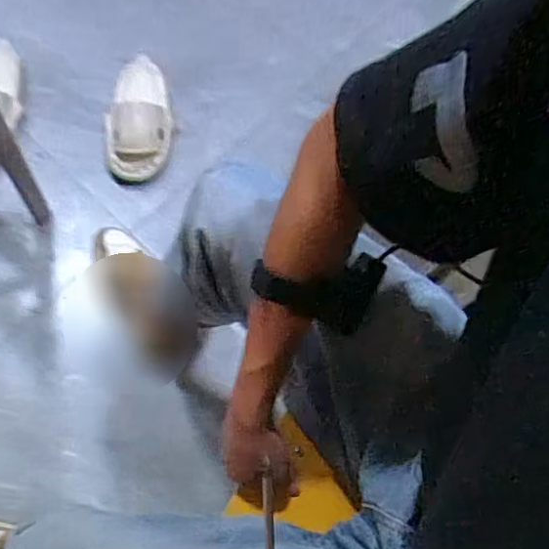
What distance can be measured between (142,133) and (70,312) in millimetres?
395

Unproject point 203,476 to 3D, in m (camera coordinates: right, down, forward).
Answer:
(-0.126, 0.356, 0.936)

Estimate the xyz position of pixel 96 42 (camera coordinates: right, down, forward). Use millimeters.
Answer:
(-391, -485, 1229)

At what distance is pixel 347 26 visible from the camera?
135.9 cm

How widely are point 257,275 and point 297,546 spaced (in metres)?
0.257

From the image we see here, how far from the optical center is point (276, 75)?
51.67 inches

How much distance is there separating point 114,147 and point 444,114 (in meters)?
0.873

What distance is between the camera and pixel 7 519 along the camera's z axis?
83.4cm

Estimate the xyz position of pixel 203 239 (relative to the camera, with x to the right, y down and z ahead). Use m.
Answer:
(-0.078, -0.033, 0.586)

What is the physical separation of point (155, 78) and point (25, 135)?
0.929 feet

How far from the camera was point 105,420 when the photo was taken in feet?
3.061

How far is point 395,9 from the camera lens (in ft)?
4.708

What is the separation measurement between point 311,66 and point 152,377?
2.506ft

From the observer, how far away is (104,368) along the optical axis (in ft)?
3.181

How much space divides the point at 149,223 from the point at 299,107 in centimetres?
44.3

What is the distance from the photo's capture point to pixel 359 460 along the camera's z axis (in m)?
0.529

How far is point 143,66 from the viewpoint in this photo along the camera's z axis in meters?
1.177

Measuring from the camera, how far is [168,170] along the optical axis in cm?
112.8
